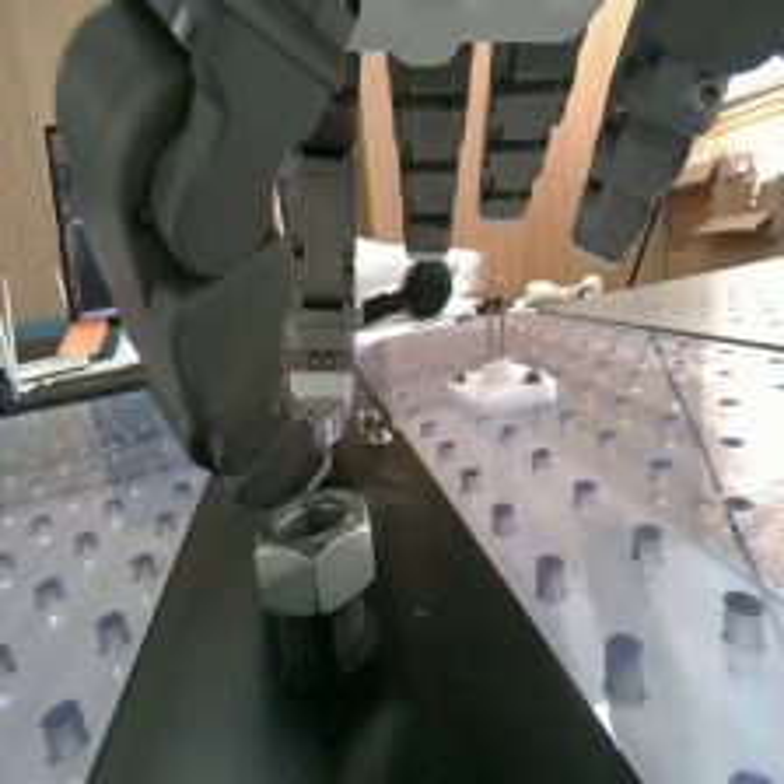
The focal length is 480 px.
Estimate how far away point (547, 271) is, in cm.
282.7
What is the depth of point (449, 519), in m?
0.114
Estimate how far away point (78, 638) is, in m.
0.109
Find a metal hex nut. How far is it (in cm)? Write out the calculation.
Location: (313, 554)
Endpoints: (315, 491), (315, 614)
Size in the image = 614 - 491 = 123 px
True size: about 1.9 cm
Depth = focal length * true size / size in the image = 480 * 1.9 / 123 = 7.4 cm
